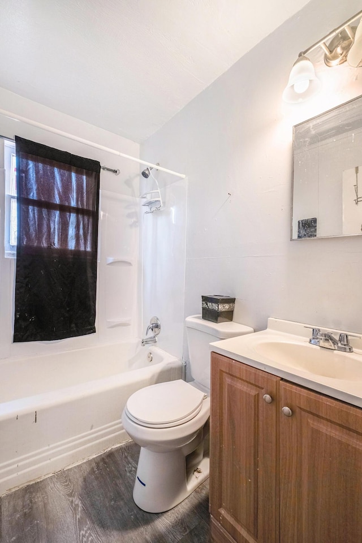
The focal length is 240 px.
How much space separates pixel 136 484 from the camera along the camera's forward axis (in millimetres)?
1197

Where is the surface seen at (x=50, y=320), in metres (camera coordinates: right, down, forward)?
(-1.03, 0.39, 1.87)

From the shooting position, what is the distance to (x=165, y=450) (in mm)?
1096

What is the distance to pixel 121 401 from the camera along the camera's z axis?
1567 mm

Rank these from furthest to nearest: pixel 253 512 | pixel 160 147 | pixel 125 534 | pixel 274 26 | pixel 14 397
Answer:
pixel 160 147
pixel 14 397
pixel 274 26
pixel 125 534
pixel 253 512

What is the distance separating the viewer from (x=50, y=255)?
1.86 metres

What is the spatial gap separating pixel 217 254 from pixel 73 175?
1.38 metres

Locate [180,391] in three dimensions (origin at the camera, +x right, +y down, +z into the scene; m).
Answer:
(0.00, 0.67, 1.34)

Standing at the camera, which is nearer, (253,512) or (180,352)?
(253,512)

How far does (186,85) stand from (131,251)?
56.7 inches

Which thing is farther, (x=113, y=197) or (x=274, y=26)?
(x=113, y=197)

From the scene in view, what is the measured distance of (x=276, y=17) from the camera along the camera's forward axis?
1.22m

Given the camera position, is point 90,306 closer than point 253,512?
No

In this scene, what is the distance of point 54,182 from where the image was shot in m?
1.87

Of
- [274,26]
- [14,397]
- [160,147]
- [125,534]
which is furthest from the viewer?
[160,147]

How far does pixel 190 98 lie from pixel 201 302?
1545 mm

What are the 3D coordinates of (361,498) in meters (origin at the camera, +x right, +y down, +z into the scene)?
(0.44, 0.55, 0.58)

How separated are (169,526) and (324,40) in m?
2.16

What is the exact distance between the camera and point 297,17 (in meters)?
1.19

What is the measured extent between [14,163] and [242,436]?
225cm

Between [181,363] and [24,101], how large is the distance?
7.79ft

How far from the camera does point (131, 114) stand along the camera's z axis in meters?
2.00

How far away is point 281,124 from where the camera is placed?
4.07 ft
